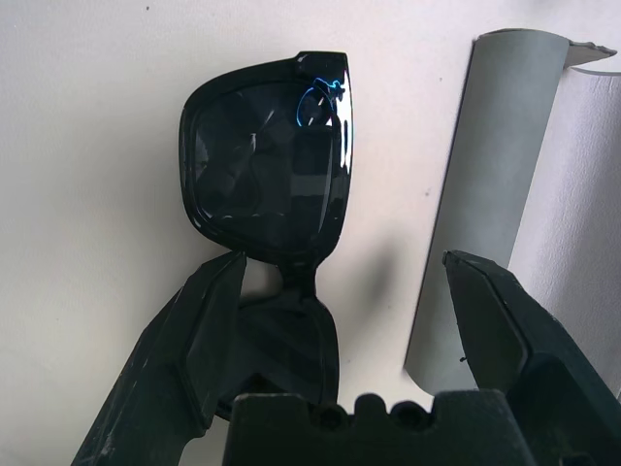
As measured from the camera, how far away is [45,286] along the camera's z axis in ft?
0.381

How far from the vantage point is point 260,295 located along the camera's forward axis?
0.474 ft

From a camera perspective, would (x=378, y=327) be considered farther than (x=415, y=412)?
Yes

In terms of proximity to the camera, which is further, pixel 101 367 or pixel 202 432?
pixel 101 367

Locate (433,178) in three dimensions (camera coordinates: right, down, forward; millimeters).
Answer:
(55, -22, 162)

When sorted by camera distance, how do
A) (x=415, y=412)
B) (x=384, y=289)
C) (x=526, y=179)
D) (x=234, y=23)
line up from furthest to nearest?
(x=384, y=289)
(x=526, y=179)
(x=234, y=23)
(x=415, y=412)

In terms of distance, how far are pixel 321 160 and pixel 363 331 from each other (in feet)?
0.295

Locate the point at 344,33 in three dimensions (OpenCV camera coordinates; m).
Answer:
(0.014, -0.066, 0.128)

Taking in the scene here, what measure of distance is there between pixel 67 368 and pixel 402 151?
0.470ft

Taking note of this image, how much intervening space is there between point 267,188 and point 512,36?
106 mm

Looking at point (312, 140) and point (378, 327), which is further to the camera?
point (378, 327)

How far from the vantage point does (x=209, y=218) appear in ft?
0.406

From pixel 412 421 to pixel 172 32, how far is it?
0.373 ft

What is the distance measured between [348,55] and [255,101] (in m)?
0.040

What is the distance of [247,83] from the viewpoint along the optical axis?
0.377 feet

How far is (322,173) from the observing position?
11.9 centimetres

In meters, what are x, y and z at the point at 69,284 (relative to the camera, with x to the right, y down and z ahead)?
(-0.073, 0.017, 0.119)

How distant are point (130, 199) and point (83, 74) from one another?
1.44 inches

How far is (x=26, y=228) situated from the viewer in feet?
0.359

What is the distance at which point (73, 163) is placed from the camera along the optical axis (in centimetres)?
10.9

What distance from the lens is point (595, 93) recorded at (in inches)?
7.03

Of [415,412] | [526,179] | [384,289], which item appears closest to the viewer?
[415,412]

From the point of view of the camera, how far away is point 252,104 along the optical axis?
4.55 inches
